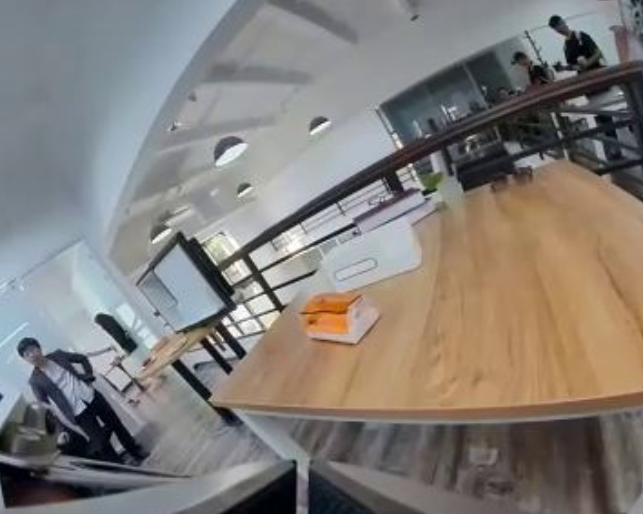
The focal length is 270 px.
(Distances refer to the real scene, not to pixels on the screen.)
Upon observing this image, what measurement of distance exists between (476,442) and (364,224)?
0.930 meters

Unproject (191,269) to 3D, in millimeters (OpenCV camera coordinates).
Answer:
(-616, 41, 1235)

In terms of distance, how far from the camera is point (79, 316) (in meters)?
2.981

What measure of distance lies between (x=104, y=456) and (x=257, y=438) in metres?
1.628

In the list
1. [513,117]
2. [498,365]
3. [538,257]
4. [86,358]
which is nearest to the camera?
[498,365]

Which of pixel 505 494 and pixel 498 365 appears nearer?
pixel 498 365

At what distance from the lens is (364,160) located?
633.4cm

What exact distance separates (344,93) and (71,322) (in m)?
6.416

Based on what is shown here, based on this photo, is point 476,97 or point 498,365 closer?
point 498,365

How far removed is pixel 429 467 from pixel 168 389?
368.4 centimetres

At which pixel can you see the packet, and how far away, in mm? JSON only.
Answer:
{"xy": [338, 313], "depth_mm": 530}

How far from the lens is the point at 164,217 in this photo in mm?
5242

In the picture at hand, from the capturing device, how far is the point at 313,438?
1221 mm

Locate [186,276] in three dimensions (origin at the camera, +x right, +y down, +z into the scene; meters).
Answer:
(-0.670, 0.077, 1.278)

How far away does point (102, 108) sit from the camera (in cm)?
186.6

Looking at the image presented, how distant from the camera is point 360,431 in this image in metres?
1.123

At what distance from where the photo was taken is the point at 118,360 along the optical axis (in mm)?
3317

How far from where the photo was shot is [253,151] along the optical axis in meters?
6.079
